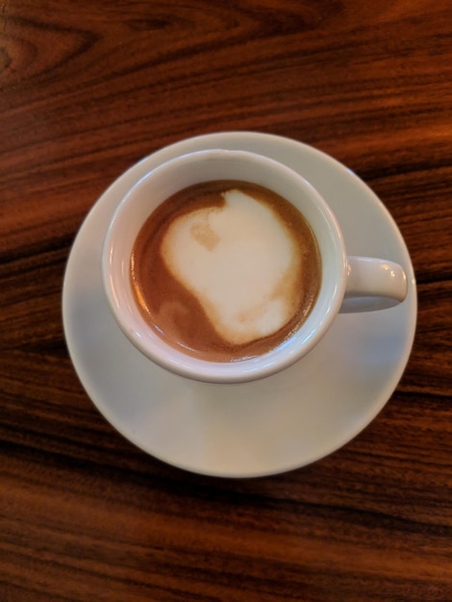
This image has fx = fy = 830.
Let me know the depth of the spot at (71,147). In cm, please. Maybe 31.0 centimeters.
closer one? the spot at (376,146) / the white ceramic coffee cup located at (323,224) The white ceramic coffee cup located at (323,224), I think.
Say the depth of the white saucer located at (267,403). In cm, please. Somewhere near 27.8 centimeters.
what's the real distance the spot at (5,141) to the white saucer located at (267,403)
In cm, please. Looks like 13.9 centimeters.
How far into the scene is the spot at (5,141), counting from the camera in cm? Close to 31.2 centimeters.
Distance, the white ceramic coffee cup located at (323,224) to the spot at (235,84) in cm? 7.9 centimeters or so.
